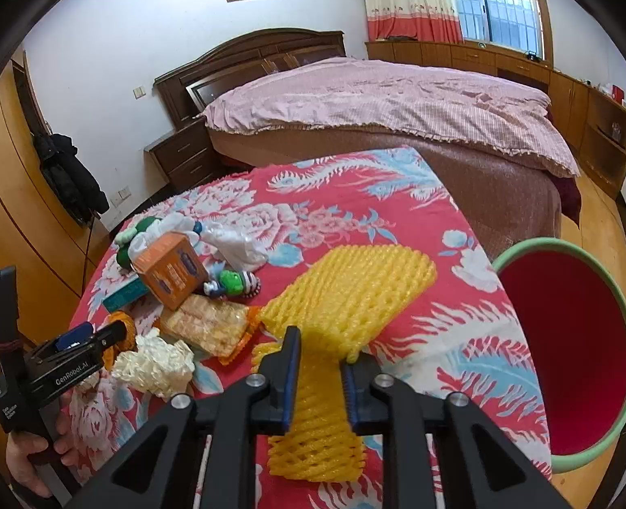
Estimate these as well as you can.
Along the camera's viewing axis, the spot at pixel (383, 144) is 26.3 inches out.
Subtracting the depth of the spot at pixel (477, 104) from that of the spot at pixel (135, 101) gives 26.4 inches.
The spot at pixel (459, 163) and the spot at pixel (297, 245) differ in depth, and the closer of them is the spot at pixel (297, 245).
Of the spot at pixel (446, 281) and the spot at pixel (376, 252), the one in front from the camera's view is the spot at pixel (376, 252).
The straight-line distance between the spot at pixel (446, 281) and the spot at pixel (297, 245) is 5.4 inches.
